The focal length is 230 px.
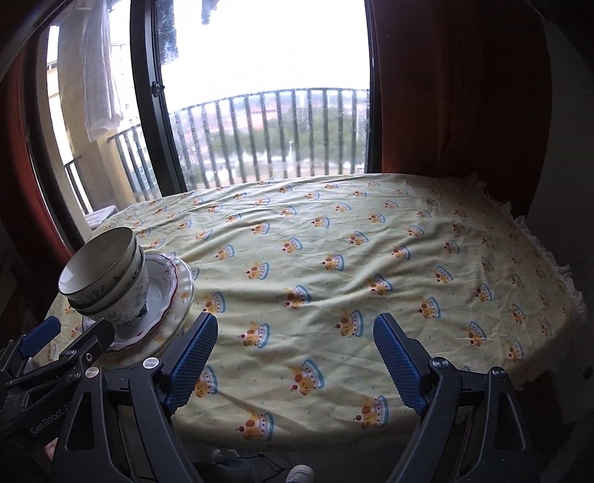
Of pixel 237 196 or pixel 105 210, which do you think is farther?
pixel 105 210

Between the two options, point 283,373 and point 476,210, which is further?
point 476,210

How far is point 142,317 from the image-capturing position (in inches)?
10.06

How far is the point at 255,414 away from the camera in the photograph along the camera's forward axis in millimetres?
188

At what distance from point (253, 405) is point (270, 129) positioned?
2.575 feet

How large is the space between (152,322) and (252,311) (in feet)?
0.431

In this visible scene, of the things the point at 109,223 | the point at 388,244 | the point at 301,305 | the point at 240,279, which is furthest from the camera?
the point at 109,223

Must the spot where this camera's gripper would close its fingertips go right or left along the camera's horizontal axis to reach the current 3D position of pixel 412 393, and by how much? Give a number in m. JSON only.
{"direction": "right", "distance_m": 0.042}

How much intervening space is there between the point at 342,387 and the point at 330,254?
213 mm

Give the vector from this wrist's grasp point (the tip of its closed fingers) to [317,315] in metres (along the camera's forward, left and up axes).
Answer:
(0.147, -0.026, -0.039)

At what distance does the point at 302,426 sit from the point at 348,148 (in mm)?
829

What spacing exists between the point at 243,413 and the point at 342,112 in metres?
0.842

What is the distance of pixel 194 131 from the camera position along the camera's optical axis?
68.1 cm

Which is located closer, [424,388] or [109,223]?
[424,388]

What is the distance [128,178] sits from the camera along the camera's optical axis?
2.089 metres

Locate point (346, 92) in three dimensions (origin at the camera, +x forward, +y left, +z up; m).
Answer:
(0.620, -0.175, 0.549)

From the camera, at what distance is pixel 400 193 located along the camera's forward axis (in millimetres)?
526

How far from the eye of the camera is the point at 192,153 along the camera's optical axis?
2.412ft

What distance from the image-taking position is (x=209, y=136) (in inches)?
27.72

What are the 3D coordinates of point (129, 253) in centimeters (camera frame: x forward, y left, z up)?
(20.3, 18.1, 0.1)

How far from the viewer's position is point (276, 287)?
0.319m

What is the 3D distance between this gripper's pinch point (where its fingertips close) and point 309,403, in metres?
0.133

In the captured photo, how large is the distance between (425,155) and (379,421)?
0.679m

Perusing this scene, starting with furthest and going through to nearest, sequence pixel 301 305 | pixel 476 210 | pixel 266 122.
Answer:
1. pixel 266 122
2. pixel 476 210
3. pixel 301 305

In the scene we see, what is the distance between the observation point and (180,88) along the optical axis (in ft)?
1.851

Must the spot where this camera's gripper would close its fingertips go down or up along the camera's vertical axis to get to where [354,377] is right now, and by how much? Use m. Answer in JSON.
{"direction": "down", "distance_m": 0.094}

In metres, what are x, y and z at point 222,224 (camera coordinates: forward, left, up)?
(0.463, 0.153, 0.064)
